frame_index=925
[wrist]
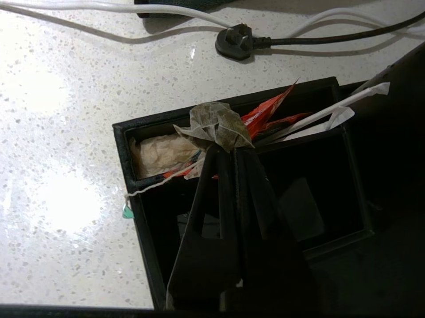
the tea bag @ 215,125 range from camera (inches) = 5.2
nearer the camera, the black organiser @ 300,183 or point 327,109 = point 327,109
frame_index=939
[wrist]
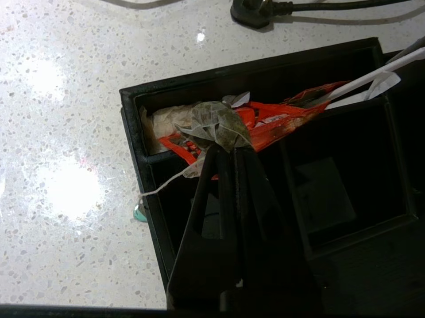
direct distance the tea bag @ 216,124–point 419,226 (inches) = 8.7
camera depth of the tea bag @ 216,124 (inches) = 5.2
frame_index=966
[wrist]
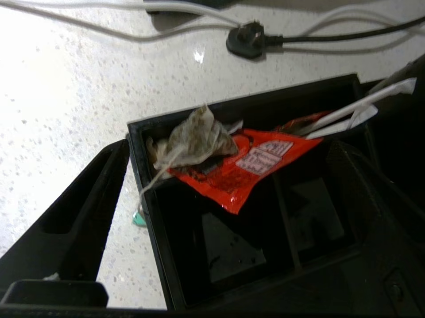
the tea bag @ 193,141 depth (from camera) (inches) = 6.1
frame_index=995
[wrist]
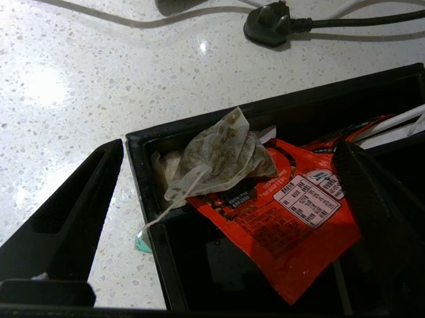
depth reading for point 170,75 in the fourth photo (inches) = 9.3
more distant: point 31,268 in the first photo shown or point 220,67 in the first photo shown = point 220,67 in the first photo shown
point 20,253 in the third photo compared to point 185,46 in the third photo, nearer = point 20,253 in the third photo
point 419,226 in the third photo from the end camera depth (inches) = 9.7
